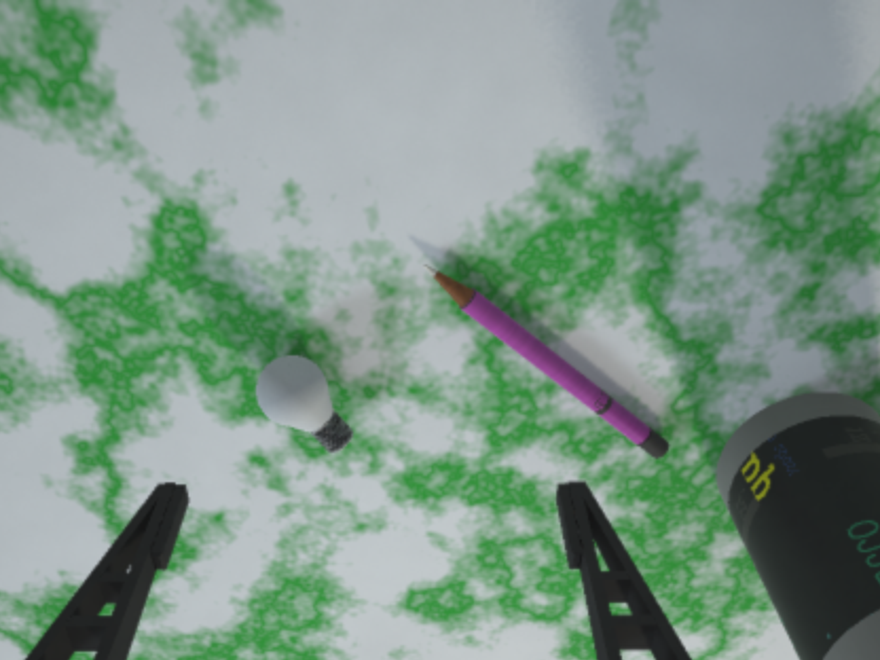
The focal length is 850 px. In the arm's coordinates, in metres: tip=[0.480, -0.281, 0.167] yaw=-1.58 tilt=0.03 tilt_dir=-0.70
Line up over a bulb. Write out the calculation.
Bulb: at (301, 400)
Going straight down, the gripper lands at: (384, 215)
Error right in the picture ~ -0.029 m
Error up in the picture ~ -0.054 m
Picture right, in the arm's axes = (cos(yaw), sin(yaw)) = (cos(-1.58), sin(-1.58)) = (-0.009, -1.000)
Picture up, in the arm's axes = (-sin(yaw), cos(yaw)) = (1.000, -0.009)
Move = error right * picture right + error up * picture up = -0.029 * (-0.009, -1.000) + (-0.054) * (1.000, -0.009) = (-0.054, 0.029) m
Goal = tip + move = (0.480, -0.281) + (-0.054, 0.029) = (0.426, -0.252) m
Length of the move = sqrt((-0.054)**2 + 0.029**2) = 0.061 m
Lined up before moving (within 0.02 m)? 0.061 >= 0.02, so no
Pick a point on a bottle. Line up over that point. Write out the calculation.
Bottle: at (859, 580)
Going straight down, the gripper lands at: (384, 215)
Error right in the picture ~ 0.134 m
Error up in the picture ~ -0.077 m
Picture right, in the arm's axes = (cos(yaw), sin(yaw)) = (cos(-1.58), sin(-1.58)) = (-0.009, -1.000)
Picture up, in the arm's axes = (-sin(yaw), cos(yaw)) = (1.000, -0.009)
Move = error right * picture right + error up * picture up = 0.134 * (-0.009, -1.000) + (-0.077) * (1.000, -0.009) = (-0.078, -0.133) m
Goal = tip + move = (0.480, -0.281) + (-0.078, -0.133) = (0.402, -0.414) m
Length of the move = sqrt((-0.078)**2 + (-0.133)**2) = 0.154 m
Lined up before moving (within 0.02 m)? 0.154 >= 0.02, so no
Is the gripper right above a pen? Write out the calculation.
Pen: at (553, 364)
Going straight down, the gripper lands at: (384, 215)
Error right in the picture ~ 0.056 m
Error up in the picture ~ -0.050 m
Picture right, in the arm's axes = (cos(yaw), sin(yaw)) = (cos(-1.58), sin(-1.58)) = (-0.009, -1.000)
Picture up, in the arm's axes = (-sin(yaw), cos(yaw)) = (1.000, -0.009)
Move = error right * picture right + error up * picture up = 0.056 * (-0.009, -1.000) + (-0.050) * (1.000, -0.009) = (-0.051, -0.056) m
Goal = tip + move = (0.480, -0.281) + (-0.051, -0.056) = (0.429, -0.337) m
Length of the move = sqrt((-0.051)**2 + (-0.056)**2) = 0.076 m
Lined up (within 0.02 m)? 0.076 >= 0.02, so no
